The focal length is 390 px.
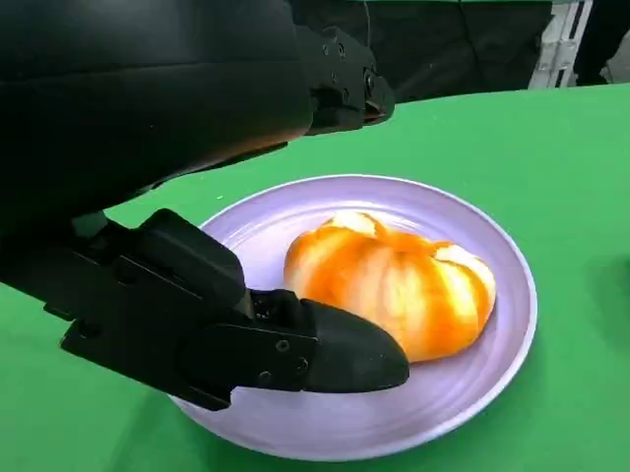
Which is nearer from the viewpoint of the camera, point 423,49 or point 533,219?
point 533,219

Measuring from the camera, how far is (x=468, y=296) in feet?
0.578

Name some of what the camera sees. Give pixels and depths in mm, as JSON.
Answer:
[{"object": "plate", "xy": [493, 363], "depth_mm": 172}, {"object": "roll", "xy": [394, 286], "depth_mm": 174}]

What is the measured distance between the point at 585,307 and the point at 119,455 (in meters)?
0.241

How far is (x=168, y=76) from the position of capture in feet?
0.207

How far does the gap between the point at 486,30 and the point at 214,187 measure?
0.717 metres

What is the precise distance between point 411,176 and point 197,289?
26.3 cm

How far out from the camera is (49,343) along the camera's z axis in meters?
0.220

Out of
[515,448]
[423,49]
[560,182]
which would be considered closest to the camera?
[515,448]

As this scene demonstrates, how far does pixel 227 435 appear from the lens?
14.6 cm

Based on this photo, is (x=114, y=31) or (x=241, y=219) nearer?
(x=114, y=31)

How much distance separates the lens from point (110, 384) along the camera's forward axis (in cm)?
19.3

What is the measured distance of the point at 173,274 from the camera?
0.092m

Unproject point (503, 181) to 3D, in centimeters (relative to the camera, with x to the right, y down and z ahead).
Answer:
(14.6, -4.5, 30.8)

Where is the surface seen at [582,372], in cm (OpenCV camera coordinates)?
(12.3, 6.3, 18.0)

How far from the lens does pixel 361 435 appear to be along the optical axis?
0.159m

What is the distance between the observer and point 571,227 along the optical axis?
0.258 m

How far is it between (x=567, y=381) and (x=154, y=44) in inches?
8.12
